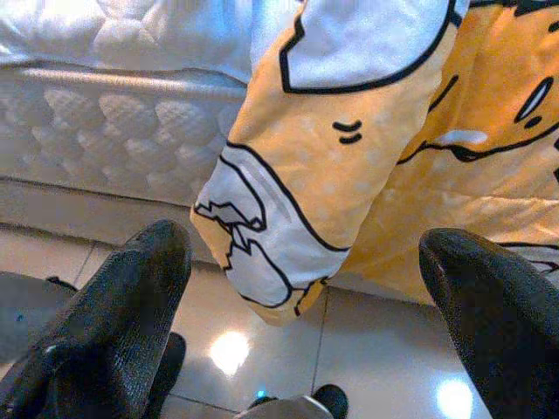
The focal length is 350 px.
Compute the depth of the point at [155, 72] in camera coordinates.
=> 0.336 m
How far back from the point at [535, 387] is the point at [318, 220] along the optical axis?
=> 0.228 m
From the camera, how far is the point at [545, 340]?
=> 0.058 m
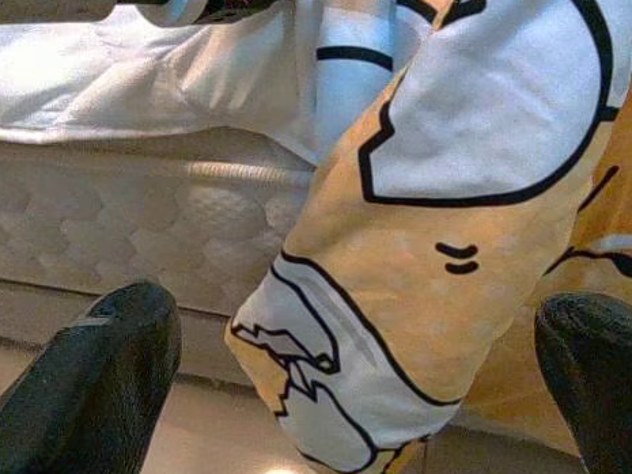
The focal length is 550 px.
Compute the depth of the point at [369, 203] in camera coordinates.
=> 0.267 m
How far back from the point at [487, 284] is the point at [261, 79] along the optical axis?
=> 0.059 m
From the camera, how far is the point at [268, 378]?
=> 0.434 m
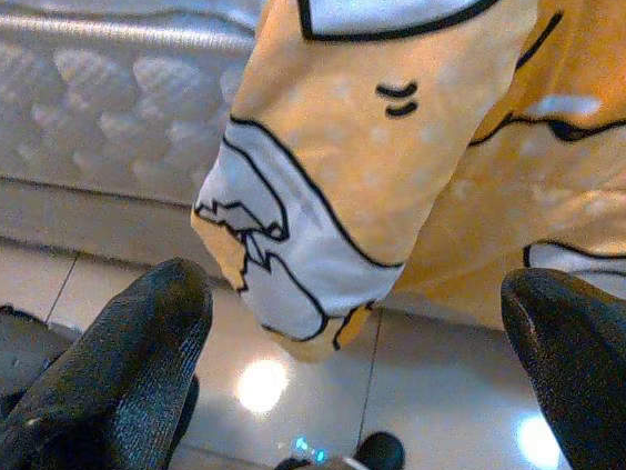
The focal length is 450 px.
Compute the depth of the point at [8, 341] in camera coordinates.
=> 0.336 m
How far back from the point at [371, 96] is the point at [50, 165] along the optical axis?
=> 0.267 m
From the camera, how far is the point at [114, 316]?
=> 0.074 m
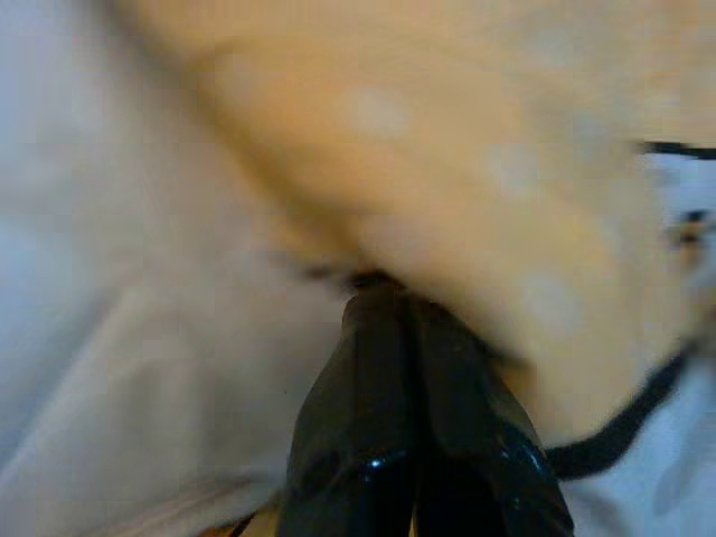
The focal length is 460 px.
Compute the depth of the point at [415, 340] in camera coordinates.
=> 0.073 m
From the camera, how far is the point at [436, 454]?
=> 0.060 m
